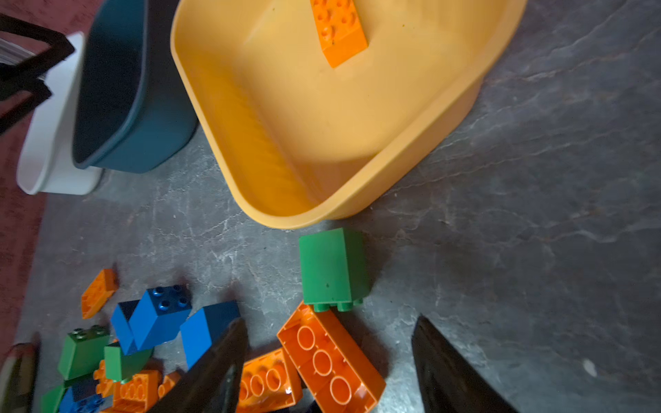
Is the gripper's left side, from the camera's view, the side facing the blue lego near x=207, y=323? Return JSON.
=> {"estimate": "yes"}
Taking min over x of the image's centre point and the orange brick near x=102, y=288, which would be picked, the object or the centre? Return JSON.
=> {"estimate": "the object"}
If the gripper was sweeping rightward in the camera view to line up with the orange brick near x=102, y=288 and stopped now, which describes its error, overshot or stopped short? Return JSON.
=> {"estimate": "overshot"}
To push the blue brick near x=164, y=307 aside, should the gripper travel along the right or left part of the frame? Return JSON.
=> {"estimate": "left"}
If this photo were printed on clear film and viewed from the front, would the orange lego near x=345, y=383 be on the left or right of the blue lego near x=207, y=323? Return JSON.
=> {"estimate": "right"}
